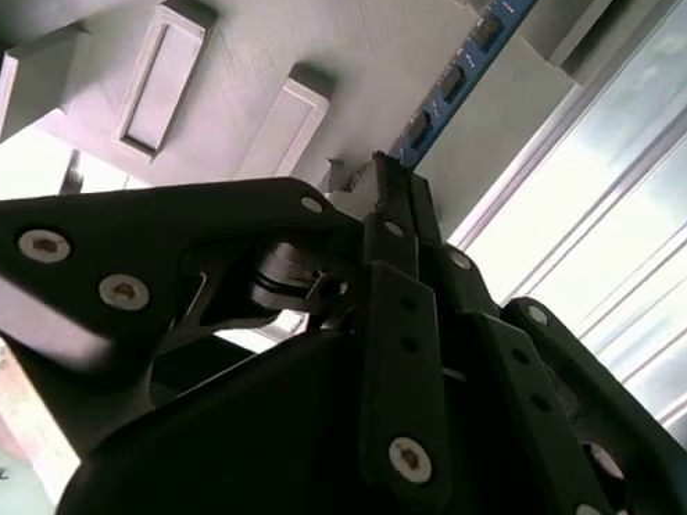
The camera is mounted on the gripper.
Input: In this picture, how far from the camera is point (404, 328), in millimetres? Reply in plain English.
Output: From where the picture was taken, point (404, 328) is about 90 millimetres away.
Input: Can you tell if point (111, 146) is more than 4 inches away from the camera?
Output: Yes.
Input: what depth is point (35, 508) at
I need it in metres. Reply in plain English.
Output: Point (35, 508) appears at a camera distance of 1.773 metres.
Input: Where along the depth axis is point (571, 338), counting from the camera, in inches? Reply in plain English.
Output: From the viewpoint of this photo, point (571, 338) is 4.7 inches away.
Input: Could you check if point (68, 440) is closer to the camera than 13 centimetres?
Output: Yes.
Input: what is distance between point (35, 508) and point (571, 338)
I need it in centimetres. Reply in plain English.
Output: Taking depth into account, point (35, 508) and point (571, 338) are 209.2 centimetres apart.
